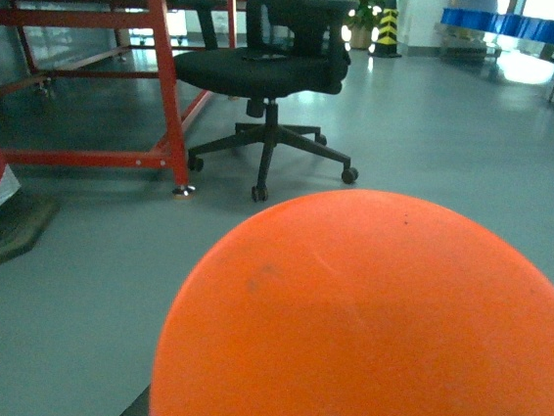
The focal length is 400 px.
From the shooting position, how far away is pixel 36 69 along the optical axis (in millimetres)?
2562

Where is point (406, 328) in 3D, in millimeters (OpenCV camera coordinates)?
(31, 29, 93)

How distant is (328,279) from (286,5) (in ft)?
5.167

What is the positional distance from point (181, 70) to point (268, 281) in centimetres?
130.6

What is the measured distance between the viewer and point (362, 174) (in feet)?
5.171

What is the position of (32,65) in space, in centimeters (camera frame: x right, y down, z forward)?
(-152.1, -89.2, 252.9)

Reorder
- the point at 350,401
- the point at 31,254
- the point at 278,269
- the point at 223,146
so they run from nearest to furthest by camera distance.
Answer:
the point at 350,401, the point at 278,269, the point at 31,254, the point at 223,146

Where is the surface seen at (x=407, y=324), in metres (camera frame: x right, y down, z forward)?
(0.032, 0.028, 0.093)

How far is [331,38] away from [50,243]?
1.034 metres

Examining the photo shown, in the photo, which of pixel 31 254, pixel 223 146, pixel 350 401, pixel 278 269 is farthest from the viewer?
pixel 223 146

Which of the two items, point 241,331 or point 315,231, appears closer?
point 241,331

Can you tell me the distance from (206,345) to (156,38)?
122.0cm

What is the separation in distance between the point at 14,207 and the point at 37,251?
17.8 cm

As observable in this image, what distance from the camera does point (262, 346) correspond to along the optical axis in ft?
0.300

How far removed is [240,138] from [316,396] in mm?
1503

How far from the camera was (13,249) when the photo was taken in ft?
3.561

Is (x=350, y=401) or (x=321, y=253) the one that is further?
(x=321, y=253)

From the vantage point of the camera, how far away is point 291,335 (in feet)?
0.305

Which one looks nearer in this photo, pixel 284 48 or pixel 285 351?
pixel 285 351

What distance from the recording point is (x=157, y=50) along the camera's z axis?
1.165 metres

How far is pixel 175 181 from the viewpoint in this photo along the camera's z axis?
1380 mm

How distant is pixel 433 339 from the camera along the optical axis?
91 mm

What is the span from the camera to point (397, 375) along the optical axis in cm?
8.6
